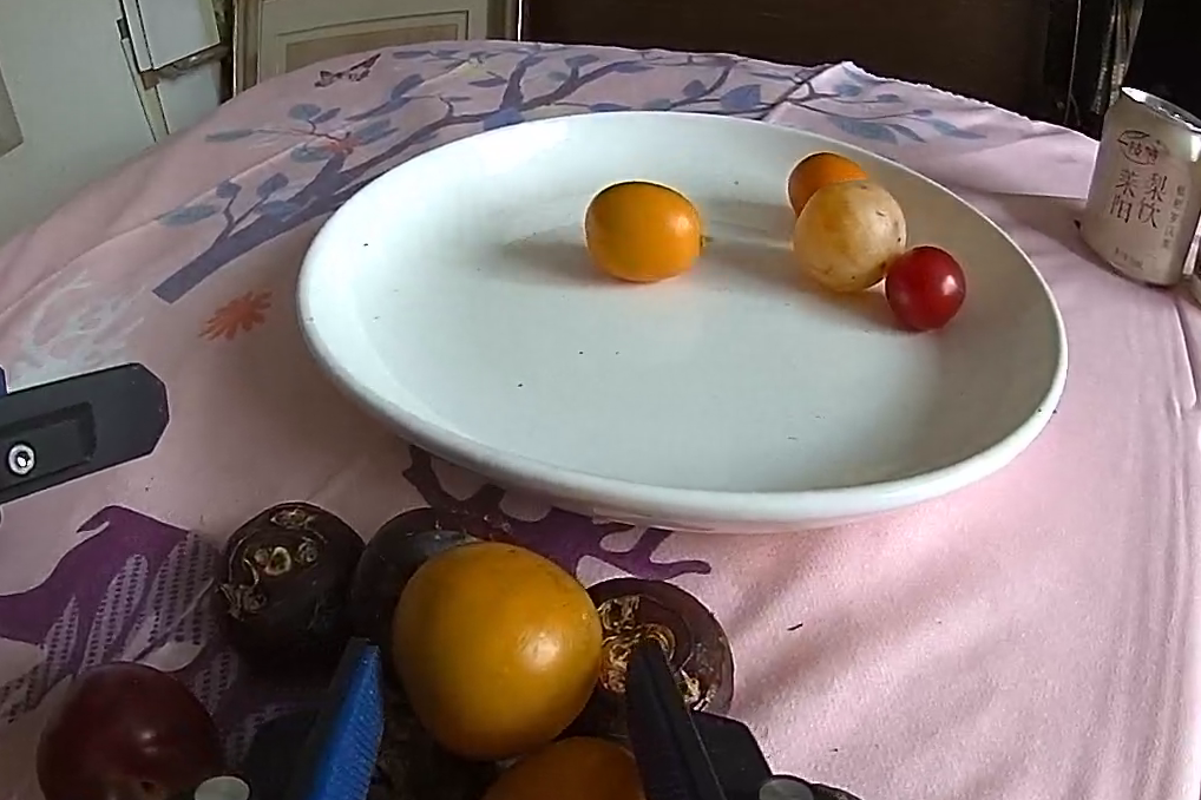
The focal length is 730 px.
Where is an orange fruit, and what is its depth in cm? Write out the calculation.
Position in the image: (492, 631)
Opposite edges: (449, 550), (545, 742)
Apparent size = √((545 - 449)² + (742 - 550)²) = 215 px
Real size ≈ 3.6 cm
Depth = focal length × real size / apparent size = 730 × 3.6 / 215 = 12.2 cm
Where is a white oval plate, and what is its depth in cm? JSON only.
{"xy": [728, 392], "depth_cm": 20.9}
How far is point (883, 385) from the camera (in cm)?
20.5
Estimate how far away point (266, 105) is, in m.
0.52
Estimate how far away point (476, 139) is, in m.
0.30
